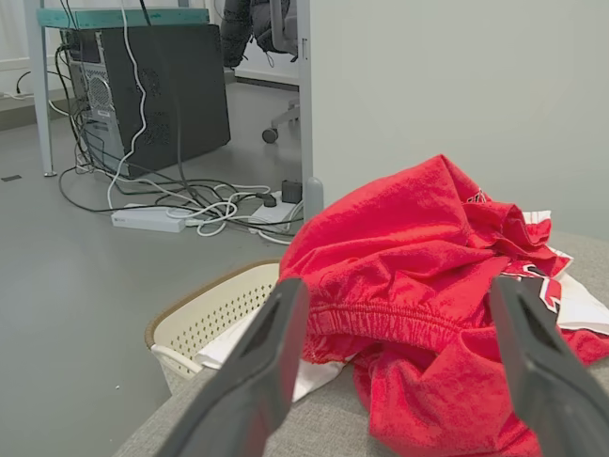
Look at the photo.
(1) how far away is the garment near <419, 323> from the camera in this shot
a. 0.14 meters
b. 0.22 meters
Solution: b.
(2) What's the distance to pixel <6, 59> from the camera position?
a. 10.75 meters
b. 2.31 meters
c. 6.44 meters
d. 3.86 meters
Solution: b.
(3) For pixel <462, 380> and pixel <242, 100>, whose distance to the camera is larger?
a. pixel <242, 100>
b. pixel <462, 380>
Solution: a.
